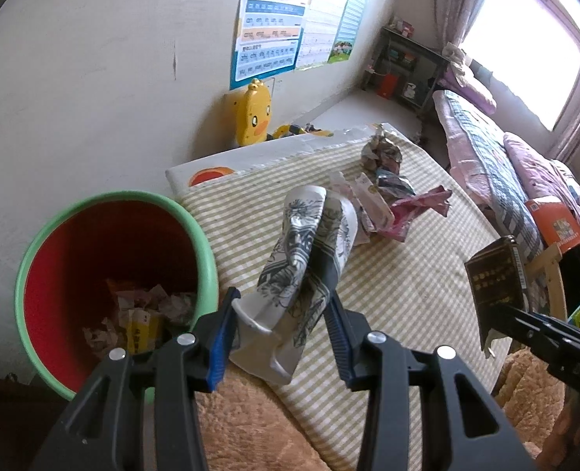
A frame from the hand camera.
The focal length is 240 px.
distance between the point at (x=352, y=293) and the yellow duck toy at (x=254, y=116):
59.6 cm.
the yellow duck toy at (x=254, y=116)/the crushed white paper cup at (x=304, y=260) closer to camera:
The crushed white paper cup.
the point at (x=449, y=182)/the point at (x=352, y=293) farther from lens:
The point at (x=449, y=182).
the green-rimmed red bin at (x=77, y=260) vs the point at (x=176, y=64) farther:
The point at (x=176, y=64).
